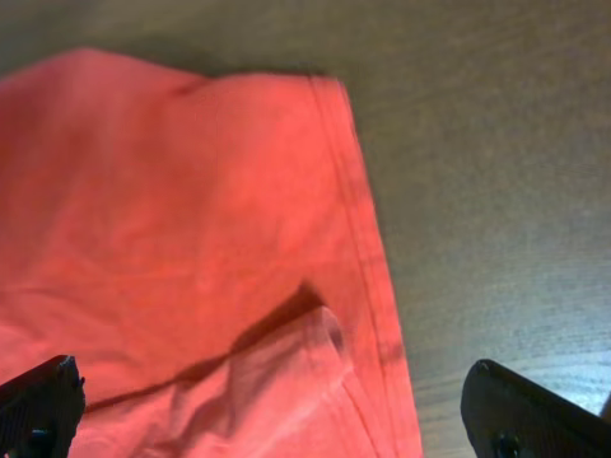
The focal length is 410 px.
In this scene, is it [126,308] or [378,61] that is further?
[126,308]

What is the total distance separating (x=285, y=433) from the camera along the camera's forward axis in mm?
254

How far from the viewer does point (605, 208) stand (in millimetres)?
223

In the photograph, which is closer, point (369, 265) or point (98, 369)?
point (369, 265)

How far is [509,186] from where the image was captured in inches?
8.99

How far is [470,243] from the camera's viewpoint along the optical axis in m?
0.233

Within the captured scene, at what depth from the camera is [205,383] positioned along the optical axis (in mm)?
259

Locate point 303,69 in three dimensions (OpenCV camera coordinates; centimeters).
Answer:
(-0.2, -9.2, 23.9)

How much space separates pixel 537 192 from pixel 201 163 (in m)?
0.189

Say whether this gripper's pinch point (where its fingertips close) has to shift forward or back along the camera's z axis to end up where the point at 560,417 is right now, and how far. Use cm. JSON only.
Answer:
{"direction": "back", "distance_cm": 2.5}

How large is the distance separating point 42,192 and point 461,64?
27.3cm

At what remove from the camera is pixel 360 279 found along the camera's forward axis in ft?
0.794

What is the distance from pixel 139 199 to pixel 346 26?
0.163 metres

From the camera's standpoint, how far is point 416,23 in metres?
0.229

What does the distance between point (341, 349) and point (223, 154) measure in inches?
5.36

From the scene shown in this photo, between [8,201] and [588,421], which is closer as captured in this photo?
[588,421]

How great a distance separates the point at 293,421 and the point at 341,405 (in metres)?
0.032

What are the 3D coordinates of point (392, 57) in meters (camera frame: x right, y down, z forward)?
(0.048, -0.095, 0.232)

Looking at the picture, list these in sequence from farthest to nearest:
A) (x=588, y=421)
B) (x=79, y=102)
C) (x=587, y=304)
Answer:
1. (x=79, y=102)
2. (x=587, y=304)
3. (x=588, y=421)

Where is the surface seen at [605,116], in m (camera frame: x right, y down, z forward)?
(0.151, -0.057, 0.220)

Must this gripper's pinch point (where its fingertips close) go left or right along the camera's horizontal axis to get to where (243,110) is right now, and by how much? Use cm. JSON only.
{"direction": "left", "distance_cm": 2.9}

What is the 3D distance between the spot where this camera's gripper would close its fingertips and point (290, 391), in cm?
17.0

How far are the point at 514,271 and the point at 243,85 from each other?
185mm

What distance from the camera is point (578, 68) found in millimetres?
220

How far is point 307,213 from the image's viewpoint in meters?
0.244

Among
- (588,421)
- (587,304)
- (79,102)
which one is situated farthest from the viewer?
(79,102)

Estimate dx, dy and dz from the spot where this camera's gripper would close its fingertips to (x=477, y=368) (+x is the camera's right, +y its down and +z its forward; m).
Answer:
(0.046, -0.004, 0.000)
